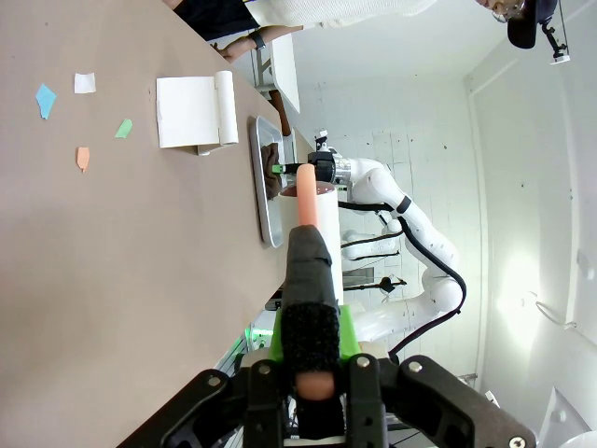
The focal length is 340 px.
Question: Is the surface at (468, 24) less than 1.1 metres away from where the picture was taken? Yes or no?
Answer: no

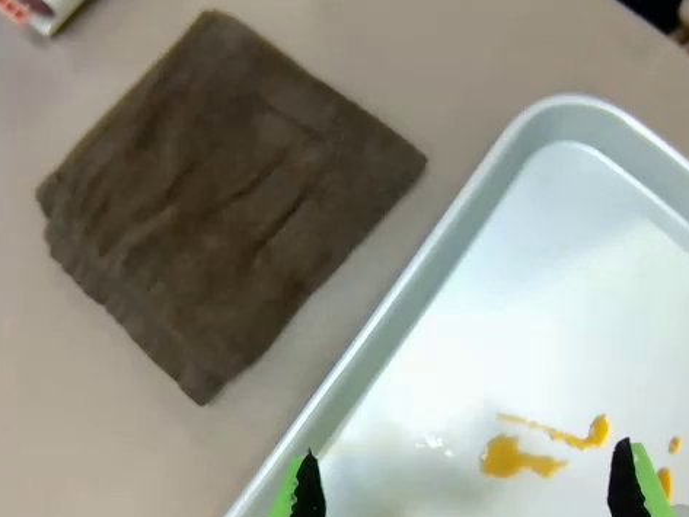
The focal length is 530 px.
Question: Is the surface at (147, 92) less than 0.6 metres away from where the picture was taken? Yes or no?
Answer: yes

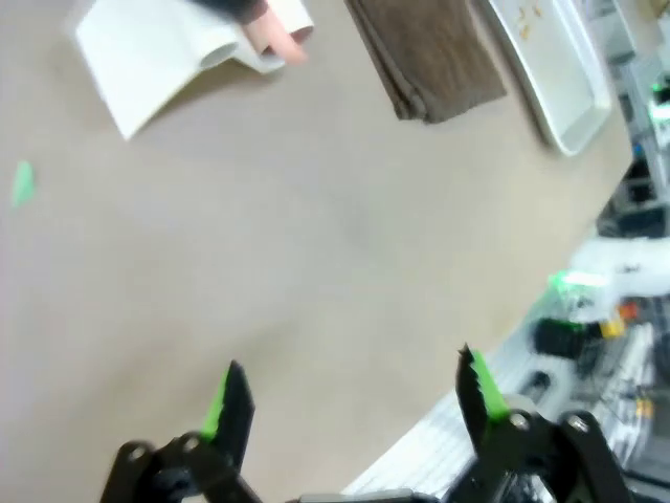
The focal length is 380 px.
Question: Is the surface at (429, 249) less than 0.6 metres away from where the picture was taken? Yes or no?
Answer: yes

